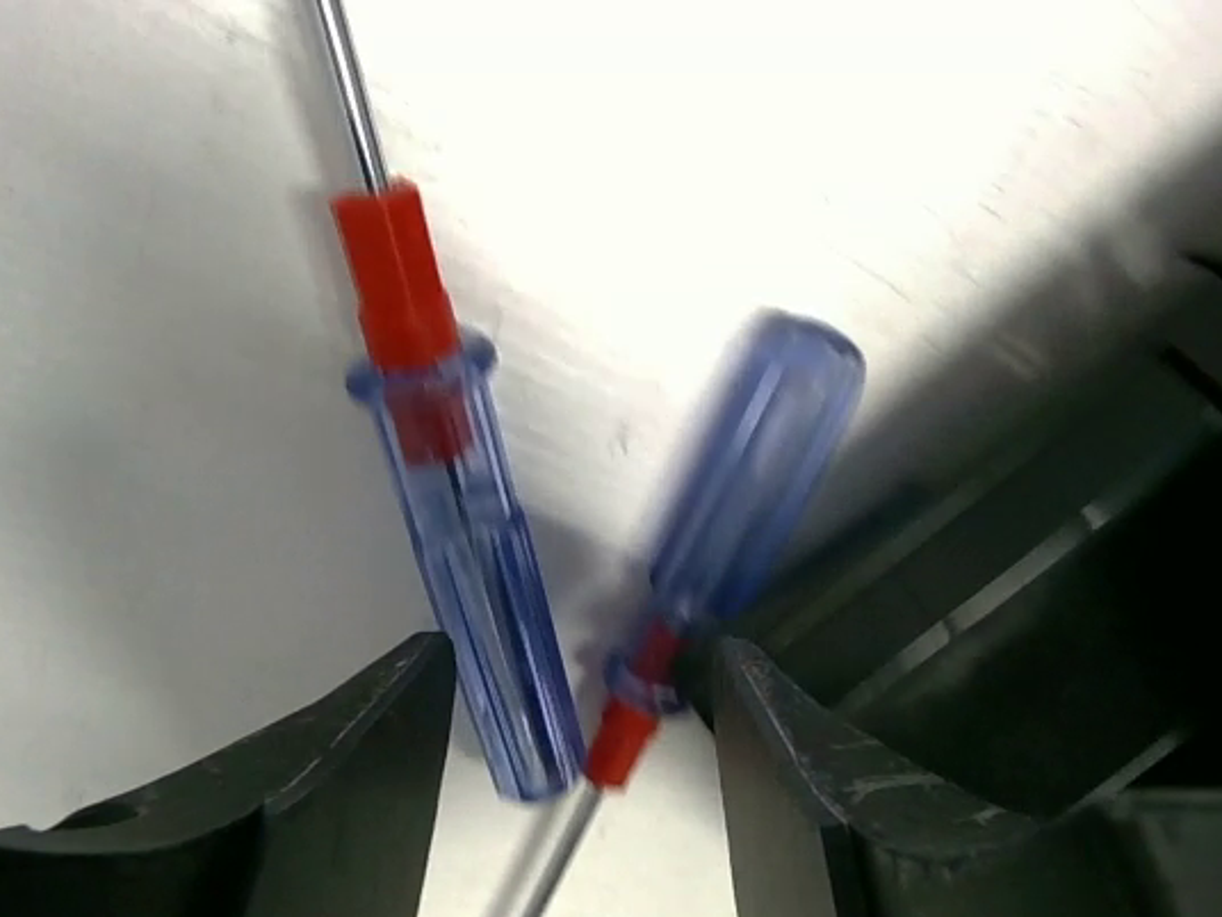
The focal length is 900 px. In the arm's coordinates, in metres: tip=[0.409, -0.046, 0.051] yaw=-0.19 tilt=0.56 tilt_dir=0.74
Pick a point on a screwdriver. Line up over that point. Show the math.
Screwdriver: at (418, 382)
Going straight down, the gripper lands at: (546, 602)
Gap right in the picture ≈ -0.020 m
Gap up in the picture ≈ 0.044 m
Picture right, in the arm's axes = (cos(yaw), sin(yaw)) = (cos(-0.19), sin(-0.19)) = (0.982, -0.189)
Picture up, in the arm's axes = (-sin(yaw), cos(yaw)) = (0.189, 0.982)
Move = gap right × picture right + gap up × picture up = -0.020 × (0.982, -0.189) + 0.044 × (0.189, 0.982) = (-0.011, 0.047) m
Target = tip + move = (0.409, -0.046) + (-0.011, 0.047) = (0.398, 0.001) m
Length of the move = √((-0.011)² + 0.047²) = 0.048 m
Lined up already (within 0.02 m)? 0.048 ≥ 0.02, so no
